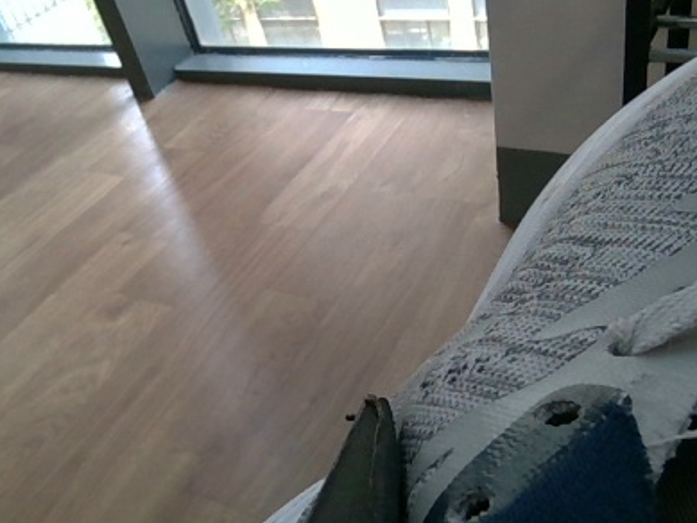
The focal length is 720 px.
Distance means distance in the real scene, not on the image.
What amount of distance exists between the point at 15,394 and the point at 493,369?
3.177 feet

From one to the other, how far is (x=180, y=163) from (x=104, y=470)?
2.315 ft

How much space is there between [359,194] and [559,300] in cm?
103.2

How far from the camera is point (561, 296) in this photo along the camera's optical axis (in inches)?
4.17

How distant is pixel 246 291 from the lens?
39.15 inches

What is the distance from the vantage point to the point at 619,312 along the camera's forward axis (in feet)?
0.317

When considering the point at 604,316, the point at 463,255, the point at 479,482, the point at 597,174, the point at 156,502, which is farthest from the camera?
the point at 463,255

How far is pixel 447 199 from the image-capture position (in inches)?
41.83

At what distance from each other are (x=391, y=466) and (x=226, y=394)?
0.785m

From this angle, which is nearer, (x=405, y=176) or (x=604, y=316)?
(x=604, y=316)

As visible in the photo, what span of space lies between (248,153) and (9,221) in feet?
1.532

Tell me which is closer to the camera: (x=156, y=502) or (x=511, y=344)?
(x=511, y=344)

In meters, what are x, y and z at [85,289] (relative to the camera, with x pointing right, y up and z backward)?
(-0.407, -0.043, -1.091)

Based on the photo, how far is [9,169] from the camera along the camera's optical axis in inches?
59.47

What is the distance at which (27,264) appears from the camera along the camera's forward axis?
3.898 feet

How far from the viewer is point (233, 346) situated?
0.906 meters

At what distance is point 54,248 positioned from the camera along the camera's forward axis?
3.970 feet

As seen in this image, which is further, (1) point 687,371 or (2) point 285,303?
(2) point 285,303

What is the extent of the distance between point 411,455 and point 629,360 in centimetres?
2.8

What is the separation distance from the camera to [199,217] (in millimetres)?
1187

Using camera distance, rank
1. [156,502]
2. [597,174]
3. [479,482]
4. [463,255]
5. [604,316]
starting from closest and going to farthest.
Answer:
[479,482] < [604,316] < [597,174] < [156,502] < [463,255]

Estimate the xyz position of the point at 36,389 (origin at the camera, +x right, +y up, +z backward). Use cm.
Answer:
(-41.2, -16.9, -93.1)

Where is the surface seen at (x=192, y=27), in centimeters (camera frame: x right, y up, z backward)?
(-35.7, 53.4, -162.1)
